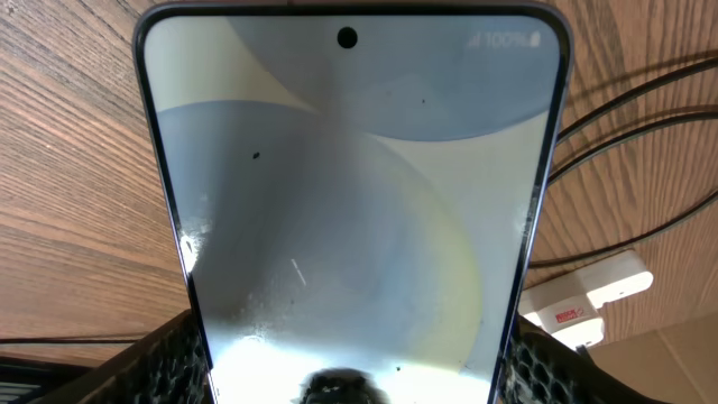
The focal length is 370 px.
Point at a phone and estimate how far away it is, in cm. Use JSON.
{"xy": [352, 121], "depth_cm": 6.8}
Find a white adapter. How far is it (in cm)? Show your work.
Position in the image: (559, 303)
Endpoints: (576, 271), (602, 338)
Size in pixels = √((602 − 576)² + (338 − 271)²) = 72 px
Actual size ≈ 6.4 cm
Depth = focal length × actual size ÷ size in pixels = 370 × 6.4 ÷ 72 = 32.9 cm
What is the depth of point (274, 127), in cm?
6.9
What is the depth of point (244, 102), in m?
0.067
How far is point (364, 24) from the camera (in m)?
0.061
